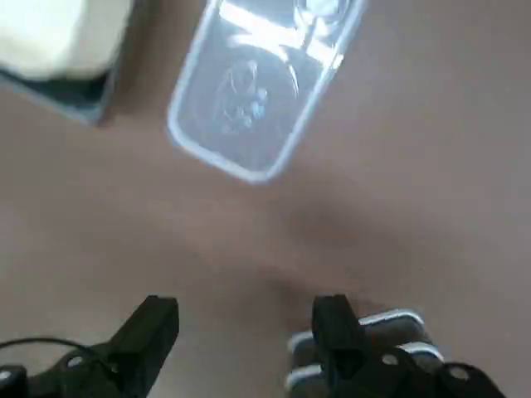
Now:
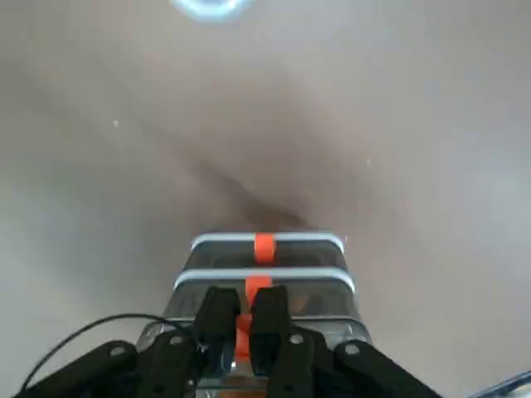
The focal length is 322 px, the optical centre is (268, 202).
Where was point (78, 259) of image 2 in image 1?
[201, 378]
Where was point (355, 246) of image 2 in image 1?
[431, 314]
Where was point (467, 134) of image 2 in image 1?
[491, 198]
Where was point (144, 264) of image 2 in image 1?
[254, 371]
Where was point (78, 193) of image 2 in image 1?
[194, 323]
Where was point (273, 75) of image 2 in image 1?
[318, 201]
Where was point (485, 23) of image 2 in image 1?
[465, 120]
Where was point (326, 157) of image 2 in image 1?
[378, 247]
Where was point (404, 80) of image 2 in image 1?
[419, 175]
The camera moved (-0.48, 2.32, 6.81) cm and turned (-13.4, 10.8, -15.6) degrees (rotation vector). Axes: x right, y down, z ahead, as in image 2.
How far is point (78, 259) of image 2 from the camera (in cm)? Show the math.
Match in image 1: (201, 378)
Lens distortion: small
With the camera's turn undone = (201, 378) rotated by (13.4, -10.8, 15.6) degrees = (109, 268)
Shift in x = 109 - 78 = 31 px
Pixels from centre = 109 - 268 = -159 px
Depth = (focal length * move right - pixels from centre * move ahead) / shift = (322 * (-0.48) - (-159) * 6.81) / 31 = (-154.56 - (-1082.79)) / 31 = 928.23 / 31 = 29.9 cm
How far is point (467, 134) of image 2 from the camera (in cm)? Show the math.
Match in image 1: (491, 198)
Lens distortion: small
With the camera's turn undone = (491, 198) rotated by (13.4, -10.8, 15.6) degrees = (416, 174)
Shift in x = 416 - 467 = -51 px
Pixels from centre = 416 - 268 = 148 px
Depth = (focal length * move right - pixels from centre * move ahead) / shift = (322 * (-0.48) - 148 * 6.81) / (-51) = (-154.56 - 1007.88) / (-51) = -1162.44 / (-51) = 22.8 cm
